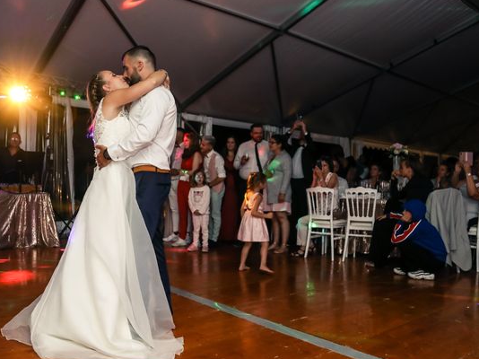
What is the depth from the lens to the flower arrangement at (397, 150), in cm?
537.5
